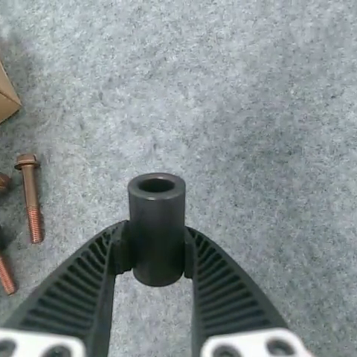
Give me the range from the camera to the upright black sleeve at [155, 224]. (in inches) Close to 4.5 in.
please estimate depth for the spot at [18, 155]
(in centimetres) About 30.1 cm from the camera.
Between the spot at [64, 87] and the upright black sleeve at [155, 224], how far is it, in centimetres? Roughly 24.0 cm in a straight line.
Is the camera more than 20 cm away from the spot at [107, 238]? No.
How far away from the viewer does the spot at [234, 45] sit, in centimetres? Somewhere near 28.8 cm.
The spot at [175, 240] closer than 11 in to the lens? Yes.
